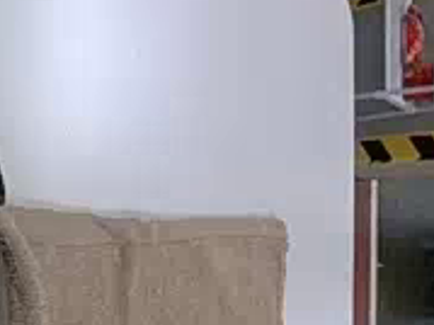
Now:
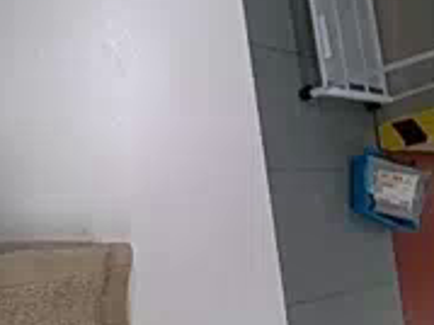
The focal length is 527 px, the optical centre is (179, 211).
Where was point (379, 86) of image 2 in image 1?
hidden
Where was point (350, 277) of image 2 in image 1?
hidden
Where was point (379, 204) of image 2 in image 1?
hidden
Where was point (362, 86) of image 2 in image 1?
hidden
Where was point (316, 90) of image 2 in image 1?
hidden
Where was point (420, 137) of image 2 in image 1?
hidden
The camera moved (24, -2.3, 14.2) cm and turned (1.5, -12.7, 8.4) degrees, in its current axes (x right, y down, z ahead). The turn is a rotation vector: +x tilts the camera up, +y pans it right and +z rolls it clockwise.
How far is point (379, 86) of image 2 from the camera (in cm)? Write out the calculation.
Match in image 1: hidden, so can't triangulate
Estimated depth ≈ 189.0 cm
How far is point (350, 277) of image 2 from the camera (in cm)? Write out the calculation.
Match in image 1: hidden, so can't triangulate
Estimated depth ≈ 175.7 cm
